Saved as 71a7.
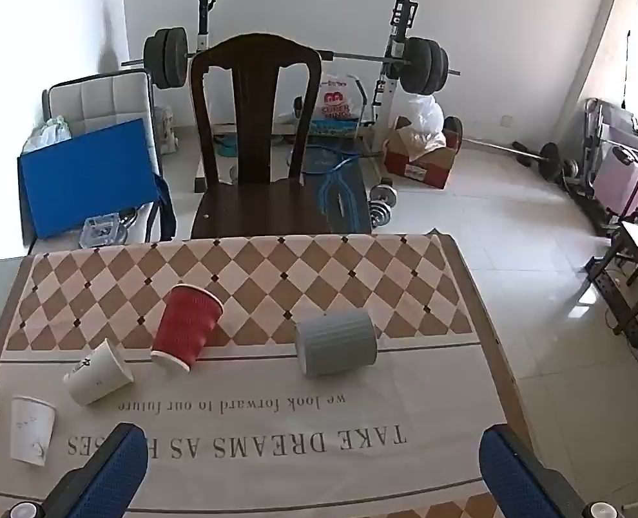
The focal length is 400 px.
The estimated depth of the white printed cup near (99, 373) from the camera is 0.47 meters.
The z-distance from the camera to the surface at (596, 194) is 2.38 meters.
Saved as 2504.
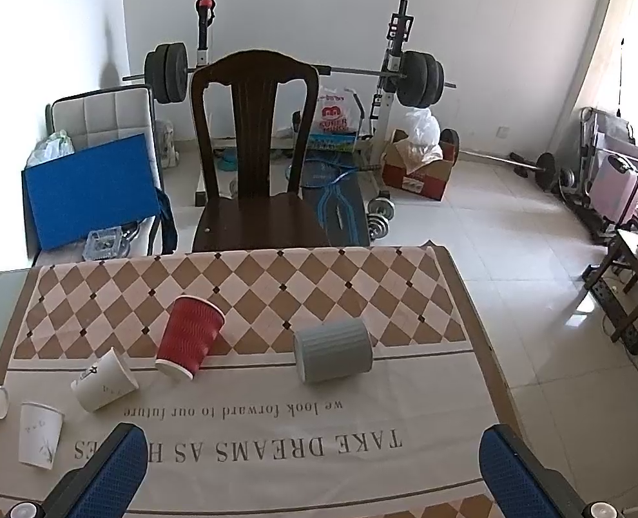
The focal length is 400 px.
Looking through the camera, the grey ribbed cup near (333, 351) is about 0.55 meters away.
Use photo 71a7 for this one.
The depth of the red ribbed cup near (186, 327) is 0.53 meters.
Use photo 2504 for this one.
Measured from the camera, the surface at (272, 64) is 1.21 meters away.
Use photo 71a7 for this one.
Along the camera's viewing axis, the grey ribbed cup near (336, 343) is 0.53 meters out.
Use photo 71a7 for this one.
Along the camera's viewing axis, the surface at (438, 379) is 0.59 meters out.
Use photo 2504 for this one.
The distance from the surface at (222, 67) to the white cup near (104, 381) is 1.06 meters.
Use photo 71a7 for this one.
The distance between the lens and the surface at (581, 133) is 2.53 meters.
